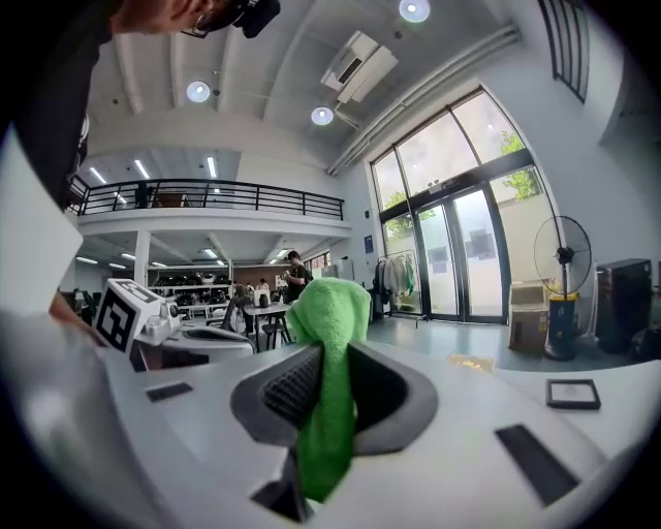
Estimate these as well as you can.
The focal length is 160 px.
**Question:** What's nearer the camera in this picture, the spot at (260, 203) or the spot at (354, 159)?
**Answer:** The spot at (260, 203), by the look of it.

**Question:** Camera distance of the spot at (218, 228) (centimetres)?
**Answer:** I'd estimate 292 cm.

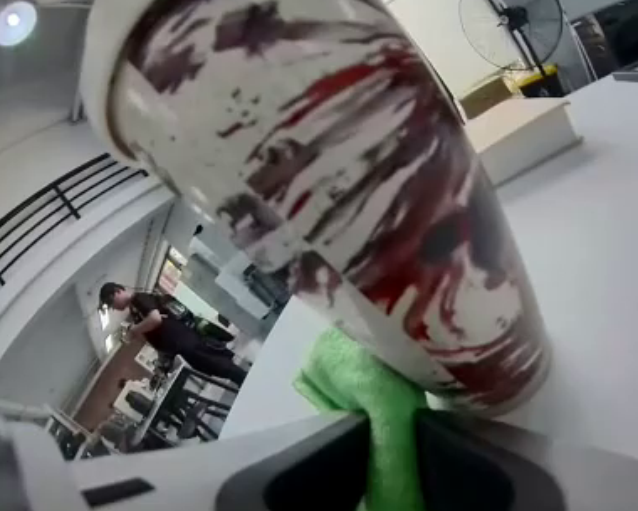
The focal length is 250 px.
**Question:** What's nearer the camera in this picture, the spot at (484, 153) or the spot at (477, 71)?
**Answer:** The spot at (484, 153), by the look of it.

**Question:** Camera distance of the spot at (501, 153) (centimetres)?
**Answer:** I'd estimate 21 cm.

